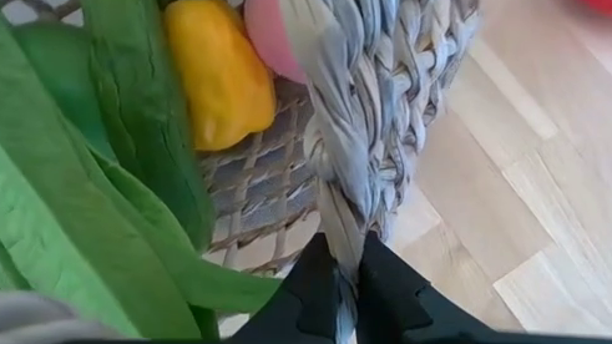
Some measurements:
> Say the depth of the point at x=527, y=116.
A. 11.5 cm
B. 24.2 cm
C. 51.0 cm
B. 24.2 cm
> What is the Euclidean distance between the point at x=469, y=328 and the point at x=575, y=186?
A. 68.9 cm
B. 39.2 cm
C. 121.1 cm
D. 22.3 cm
D. 22.3 cm
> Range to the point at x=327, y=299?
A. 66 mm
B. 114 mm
A. 66 mm
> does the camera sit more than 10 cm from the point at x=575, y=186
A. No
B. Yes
B. Yes
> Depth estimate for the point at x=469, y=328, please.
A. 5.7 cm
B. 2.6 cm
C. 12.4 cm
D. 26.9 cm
A. 5.7 cm
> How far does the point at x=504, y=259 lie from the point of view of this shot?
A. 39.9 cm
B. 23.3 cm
B. 23.3 cm
